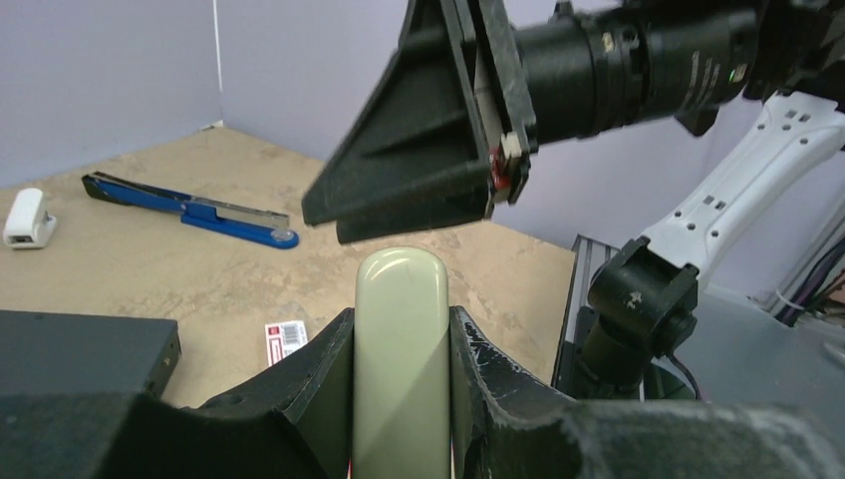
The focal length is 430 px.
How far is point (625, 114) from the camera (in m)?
0.193
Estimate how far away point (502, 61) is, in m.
0.168
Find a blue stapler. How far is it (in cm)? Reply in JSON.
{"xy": [247, 224], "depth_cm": 54.6}
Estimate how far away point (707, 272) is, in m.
0.363
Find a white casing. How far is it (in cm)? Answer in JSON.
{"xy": [30, 224], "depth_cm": 44.5}
